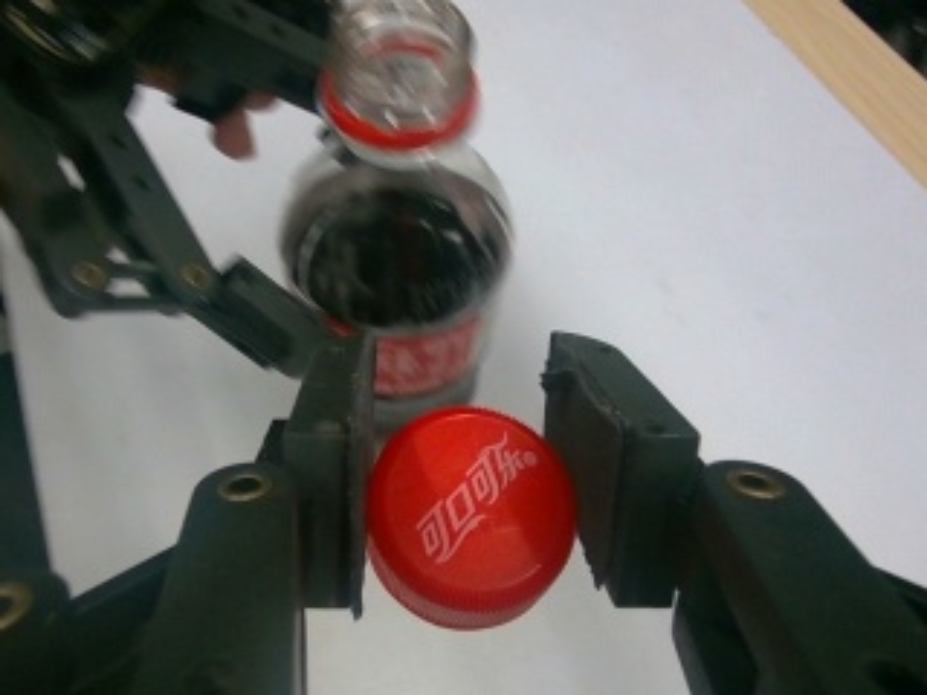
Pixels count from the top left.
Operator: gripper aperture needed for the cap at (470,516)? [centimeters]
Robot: 2.7 centimeters
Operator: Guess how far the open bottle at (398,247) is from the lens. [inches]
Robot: 5.7 inches
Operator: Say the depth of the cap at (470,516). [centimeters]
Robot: 8.0 centimeters
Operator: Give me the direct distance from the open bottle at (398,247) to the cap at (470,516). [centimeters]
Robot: 8.0 centimeters
